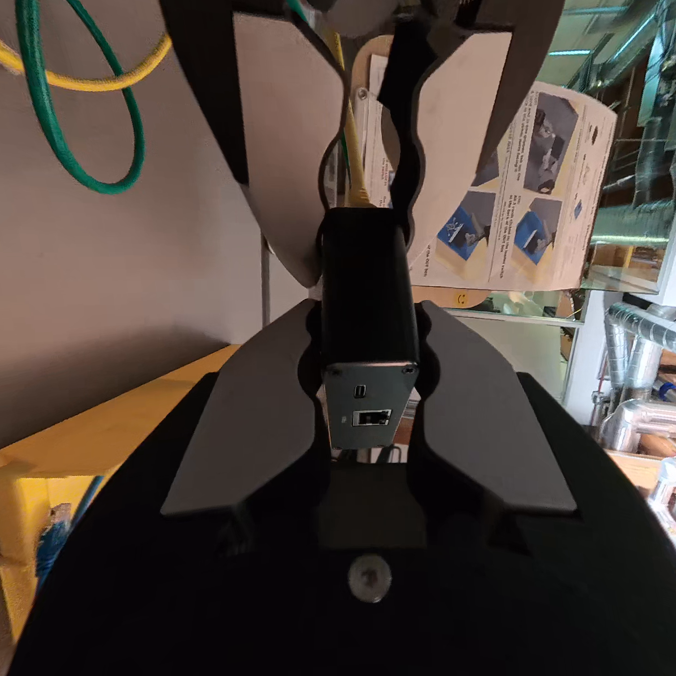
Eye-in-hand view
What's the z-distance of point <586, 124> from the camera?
48.3 cm

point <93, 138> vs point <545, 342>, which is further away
point <545, 342>

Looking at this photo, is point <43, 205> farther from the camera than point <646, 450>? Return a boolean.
false

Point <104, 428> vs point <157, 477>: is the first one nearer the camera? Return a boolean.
false

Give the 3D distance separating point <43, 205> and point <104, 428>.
15.8 cm

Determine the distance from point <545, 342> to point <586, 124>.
421.3 cm

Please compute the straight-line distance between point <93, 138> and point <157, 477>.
31.6 cm

